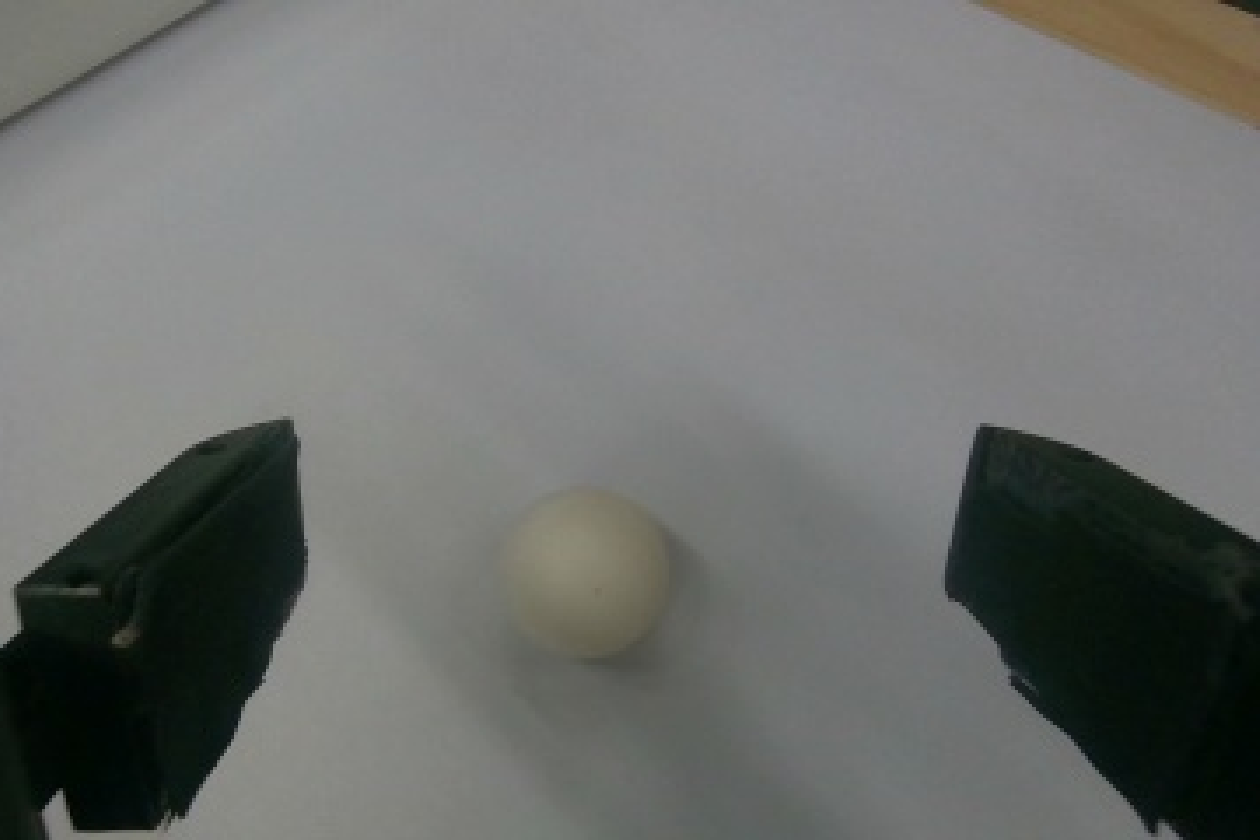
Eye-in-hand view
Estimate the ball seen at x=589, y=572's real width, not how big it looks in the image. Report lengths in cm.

3.8 cm wide.

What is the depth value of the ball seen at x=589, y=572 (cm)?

Estimated at 16.7 cm.

